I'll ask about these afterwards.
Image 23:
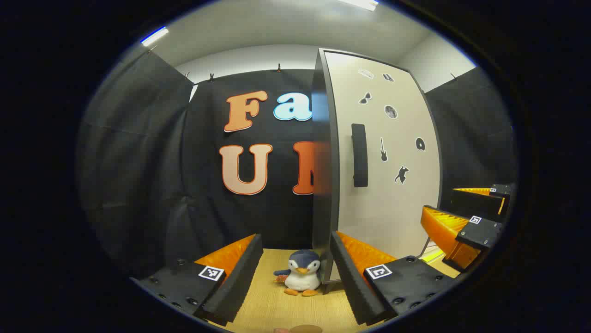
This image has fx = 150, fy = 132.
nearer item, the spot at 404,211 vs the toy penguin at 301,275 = spot at 404,211
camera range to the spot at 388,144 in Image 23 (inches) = 11.9
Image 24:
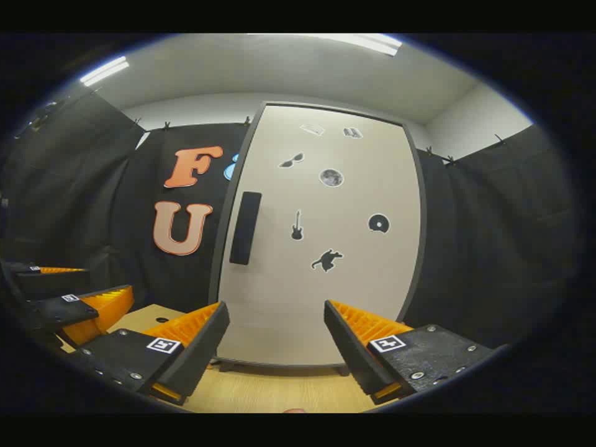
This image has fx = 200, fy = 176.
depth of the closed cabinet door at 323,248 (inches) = 13.5
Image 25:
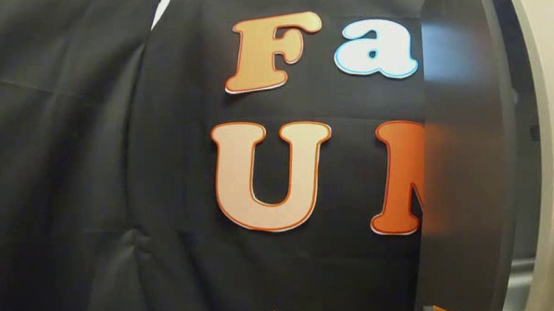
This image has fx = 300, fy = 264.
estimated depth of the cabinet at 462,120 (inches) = 13.4
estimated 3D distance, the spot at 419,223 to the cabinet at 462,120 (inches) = 13.9
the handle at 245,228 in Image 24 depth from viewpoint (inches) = 12.7
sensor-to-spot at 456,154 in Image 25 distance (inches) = 14.2
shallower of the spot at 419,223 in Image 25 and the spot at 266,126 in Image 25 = spot at 419,223 in Image 25
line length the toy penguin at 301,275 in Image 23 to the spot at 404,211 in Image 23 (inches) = 14.8
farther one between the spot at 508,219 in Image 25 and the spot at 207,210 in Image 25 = spot at 207,210 in Image 25
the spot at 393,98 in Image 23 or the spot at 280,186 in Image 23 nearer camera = spot at 393,98 in Image 23
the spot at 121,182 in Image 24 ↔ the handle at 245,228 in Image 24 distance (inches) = 44.4
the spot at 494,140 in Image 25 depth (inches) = 9.5
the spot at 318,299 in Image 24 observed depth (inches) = 13.0
